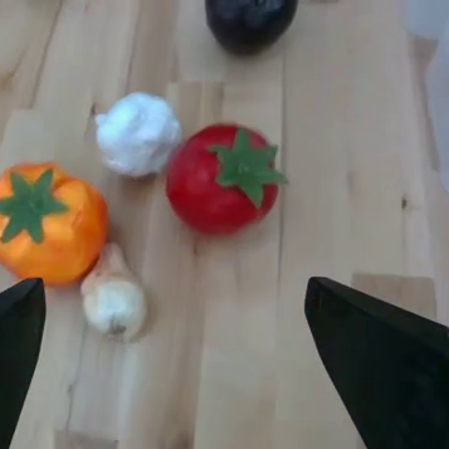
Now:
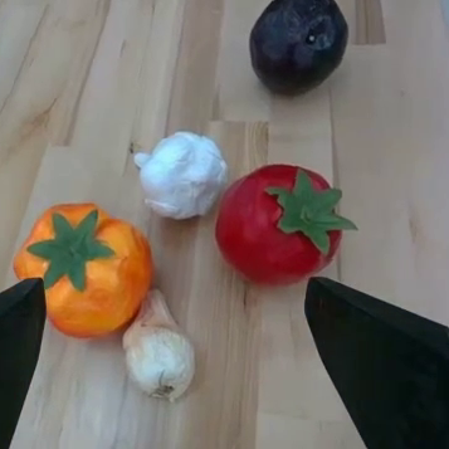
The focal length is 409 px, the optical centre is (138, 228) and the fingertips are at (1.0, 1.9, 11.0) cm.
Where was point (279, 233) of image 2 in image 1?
[217, 188]
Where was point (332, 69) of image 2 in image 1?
[283, 29]
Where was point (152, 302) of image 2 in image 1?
[108, 254]
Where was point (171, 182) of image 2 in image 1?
[124, 142]
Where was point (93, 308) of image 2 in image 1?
[51, 260]
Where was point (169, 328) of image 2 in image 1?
[122, 277]
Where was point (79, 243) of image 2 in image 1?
[37, 200]
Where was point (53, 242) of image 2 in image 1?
[12, 199]
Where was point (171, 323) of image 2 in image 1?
[125, 272]
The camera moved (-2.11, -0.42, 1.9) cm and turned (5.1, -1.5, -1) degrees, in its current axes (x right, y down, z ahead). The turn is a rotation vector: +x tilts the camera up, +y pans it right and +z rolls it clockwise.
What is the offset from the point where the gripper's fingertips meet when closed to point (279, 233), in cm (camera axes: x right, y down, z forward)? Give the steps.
Match in image 1: (217, 188)
Lens distortion: small
With the camera's turn undone = (217, 188) rotated by (-5.1, 1.5, 1) degrees = (228, 226)
Shift in x = 228 - 279 = -51 px
Pixels from centre = 228 - 138 = 90 px
Depth = (focal length × move right - pixels from centre × move ahead) / shift = (409 × (-2.11) - 90 × 1.9) / (-51) = (-862.99 - 171) / (-51) = -1033.99 / (-51) = 20.3 cm
Right of the camera = (x - centre x) × depth / focal length = (279 - 138) × 20.3 / 409 = 7.0 cm
Down from the camera = (y - centre y) × depth / focal length = (233 - 228) × 20.3 / 409 = 0.2 cm
Offset = (right, down, depth) - fingertips = (7.0, 0.2, 20.3) - (1.0, 1.9, 11.0) = (6.0, -1.7, 9.3) cm
Would the fingertips close on that exact spot? no
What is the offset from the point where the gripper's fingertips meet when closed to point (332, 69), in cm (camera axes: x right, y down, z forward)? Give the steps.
Match in image 1: (283, 29)
Lens distortion: small
With the camera's turn undone = (283, 29) rotated by (-5.1, 1.5, 1) degrees = (292, 73)
Shift in x = 292 - 332 = -40 px
Pixels from centre = 292 - 138 = 154 px
Depth = (focal length × move right - pixels from centre × move ahead) / shift = (409 × (-2.11) - 154 × 1.9) / (-40) = (-862.99 - 292.6) / (-40) = -1155.59 / (-40) = 28.9 cm
Right of the camera ≈ 13.9 cm
Down from the camera ≈ -11.4 cm
Offset = (right, down, depth) - fingertips = (13.9, -11.4, 28.9) - (1.0, 1.9, 11.0) = (12.9, -13.3, 17.9) cm
Would the fingertips close on that exact spot? no
